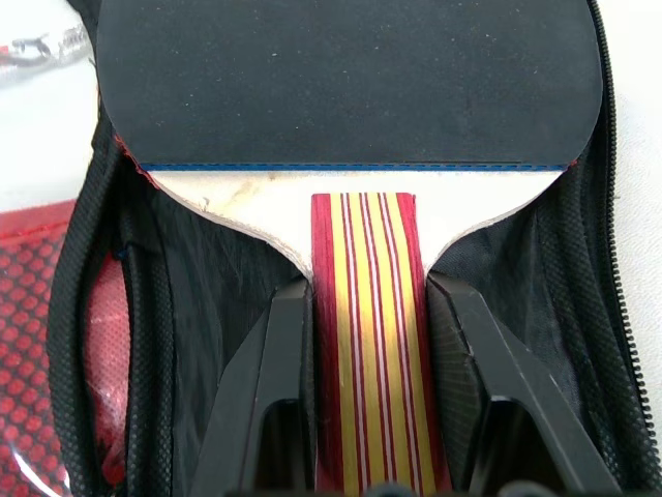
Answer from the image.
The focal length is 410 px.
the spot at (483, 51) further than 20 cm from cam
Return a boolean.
false
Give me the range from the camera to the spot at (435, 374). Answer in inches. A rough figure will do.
3 in
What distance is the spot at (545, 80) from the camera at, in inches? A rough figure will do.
4 in
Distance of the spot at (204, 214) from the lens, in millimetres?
97 mm
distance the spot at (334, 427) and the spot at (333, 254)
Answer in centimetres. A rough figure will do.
3 cm
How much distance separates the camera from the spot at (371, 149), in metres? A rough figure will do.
0.10 m
